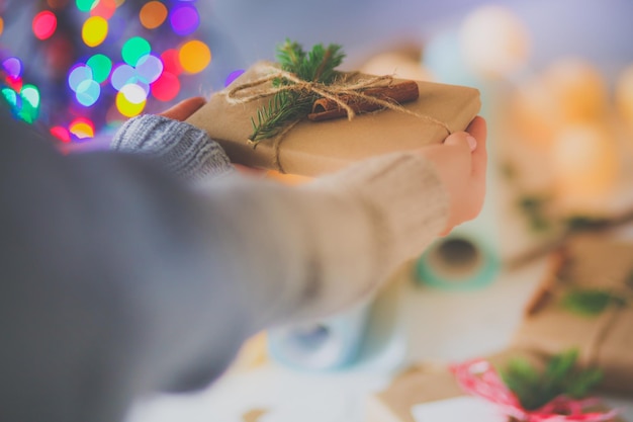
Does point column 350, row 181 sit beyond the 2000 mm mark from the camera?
no
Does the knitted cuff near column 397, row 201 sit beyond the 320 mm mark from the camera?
yes
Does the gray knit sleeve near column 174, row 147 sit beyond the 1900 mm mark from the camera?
no
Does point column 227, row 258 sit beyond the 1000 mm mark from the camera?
no
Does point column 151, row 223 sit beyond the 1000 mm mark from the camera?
no
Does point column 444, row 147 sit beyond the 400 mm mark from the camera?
yes
